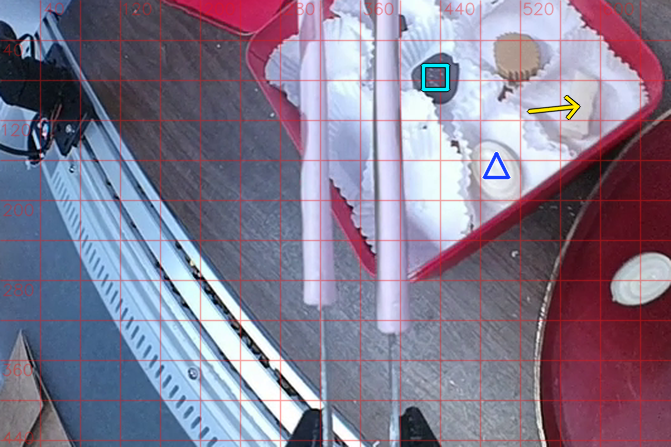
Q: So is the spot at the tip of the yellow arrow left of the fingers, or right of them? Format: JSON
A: {"value": "right"}
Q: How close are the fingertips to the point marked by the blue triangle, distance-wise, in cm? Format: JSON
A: {"value_cm": 17.4}
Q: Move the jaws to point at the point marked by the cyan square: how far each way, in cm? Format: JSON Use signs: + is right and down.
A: {"right_cm": 4.6, "down_cm": -5.3}
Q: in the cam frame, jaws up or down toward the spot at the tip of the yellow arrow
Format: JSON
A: {"value": "up"}
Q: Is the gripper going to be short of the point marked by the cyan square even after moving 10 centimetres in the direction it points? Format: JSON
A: {"value": true}
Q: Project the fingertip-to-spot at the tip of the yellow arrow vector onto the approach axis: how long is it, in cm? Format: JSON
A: {"value_cm": 15.3}
